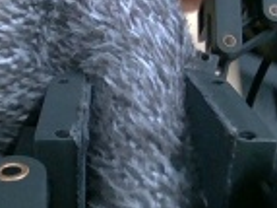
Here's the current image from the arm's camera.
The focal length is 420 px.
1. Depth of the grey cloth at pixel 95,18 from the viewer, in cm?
9.7 centimeters
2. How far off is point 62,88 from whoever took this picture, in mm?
91 millimeters
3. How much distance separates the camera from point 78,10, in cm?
9.8 centimeters
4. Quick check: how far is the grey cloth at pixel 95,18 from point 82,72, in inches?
0.5 inches
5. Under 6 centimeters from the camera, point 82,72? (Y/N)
N
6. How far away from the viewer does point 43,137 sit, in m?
0.074 meters
